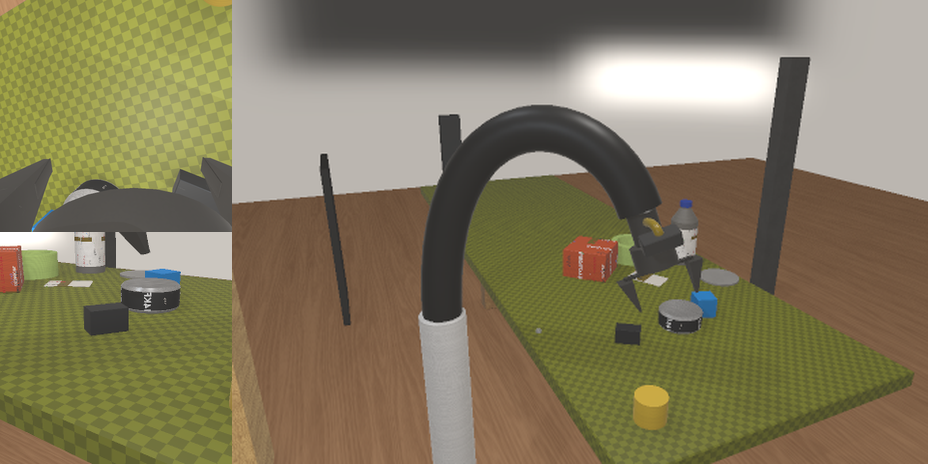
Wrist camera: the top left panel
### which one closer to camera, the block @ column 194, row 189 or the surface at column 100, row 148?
The block @ column 194, row 189, by the look of it.

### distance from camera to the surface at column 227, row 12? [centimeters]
I'd estimate 18.8 cm.

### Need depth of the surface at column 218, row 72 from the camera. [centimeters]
Roughly 19.7 cm from the viewpoint.

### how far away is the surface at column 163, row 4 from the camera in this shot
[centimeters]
Roughly 20.6 cm from the viewpoint.

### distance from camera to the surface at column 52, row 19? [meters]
That's 0.250 m.

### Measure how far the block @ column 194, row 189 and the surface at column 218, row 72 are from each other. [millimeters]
About 119 mm, straight-line.

